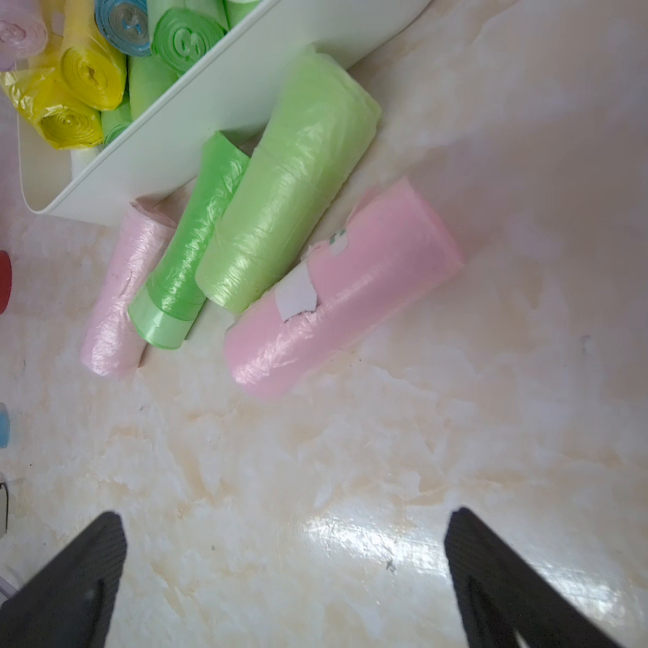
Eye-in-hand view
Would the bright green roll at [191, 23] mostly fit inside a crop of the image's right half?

no

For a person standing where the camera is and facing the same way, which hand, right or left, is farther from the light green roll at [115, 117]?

right

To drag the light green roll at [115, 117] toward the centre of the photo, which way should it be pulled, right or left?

right

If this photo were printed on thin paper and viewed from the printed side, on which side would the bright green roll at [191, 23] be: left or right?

left

